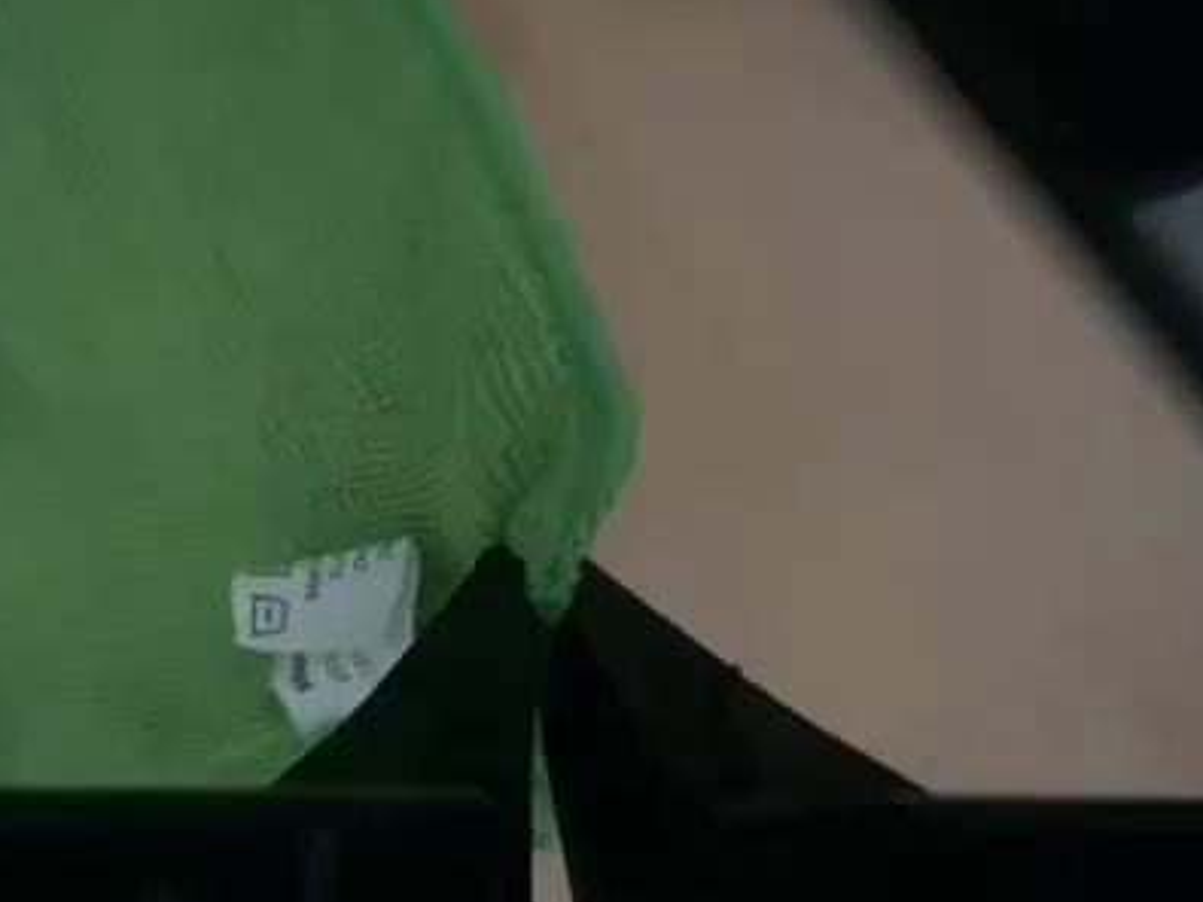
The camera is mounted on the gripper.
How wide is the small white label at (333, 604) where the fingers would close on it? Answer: 12 millimeters
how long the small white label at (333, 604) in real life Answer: 24 millimeters
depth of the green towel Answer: 130 millimeters
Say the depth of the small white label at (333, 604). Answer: 122 millimeters
